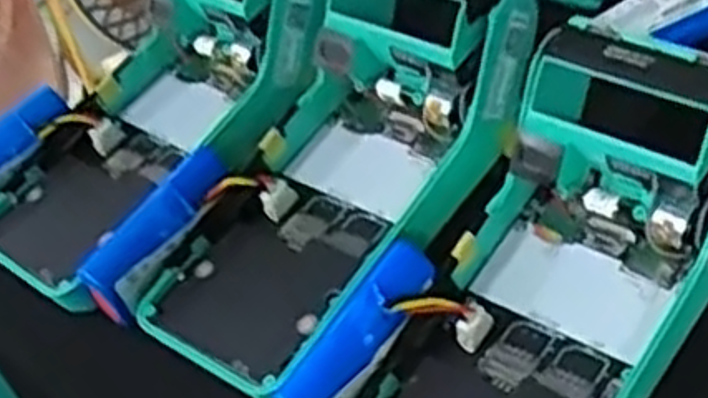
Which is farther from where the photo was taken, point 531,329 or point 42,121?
point 42,121

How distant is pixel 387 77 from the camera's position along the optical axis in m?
0.411

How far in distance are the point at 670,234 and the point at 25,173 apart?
26.9 centimetres

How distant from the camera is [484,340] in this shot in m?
0.345

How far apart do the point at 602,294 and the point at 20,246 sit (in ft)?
0.792

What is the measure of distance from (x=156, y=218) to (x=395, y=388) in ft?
0.376

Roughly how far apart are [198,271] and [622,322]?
0.518 ft

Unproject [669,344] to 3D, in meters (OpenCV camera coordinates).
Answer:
(0.097, 0.044, 0.318)

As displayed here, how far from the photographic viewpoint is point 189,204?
395mm

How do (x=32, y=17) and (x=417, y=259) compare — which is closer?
(x=417, y=259)

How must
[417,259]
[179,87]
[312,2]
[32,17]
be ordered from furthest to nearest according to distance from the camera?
[32,17] > [179,87] > [312,2] > [417,259]

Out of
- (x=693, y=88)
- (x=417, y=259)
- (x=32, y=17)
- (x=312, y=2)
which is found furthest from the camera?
(x=32, y=17)

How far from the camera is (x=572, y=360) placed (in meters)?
0.331

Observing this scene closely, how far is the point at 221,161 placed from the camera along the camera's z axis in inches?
16.77

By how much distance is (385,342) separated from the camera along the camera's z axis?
33.8 cm

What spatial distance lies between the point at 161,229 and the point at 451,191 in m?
0.107

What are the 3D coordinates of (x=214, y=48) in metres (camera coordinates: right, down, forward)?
(-0.060, -0.064, 0.468)

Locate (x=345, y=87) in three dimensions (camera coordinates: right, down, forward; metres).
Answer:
(-0.003, -0.044, 0.428)

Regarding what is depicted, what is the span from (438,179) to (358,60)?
0.196ft

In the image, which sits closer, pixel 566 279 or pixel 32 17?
pixel 566 279

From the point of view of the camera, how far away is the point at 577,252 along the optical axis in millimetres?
355

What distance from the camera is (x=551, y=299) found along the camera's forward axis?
34.7cm

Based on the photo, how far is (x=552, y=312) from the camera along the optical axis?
13.53 inches
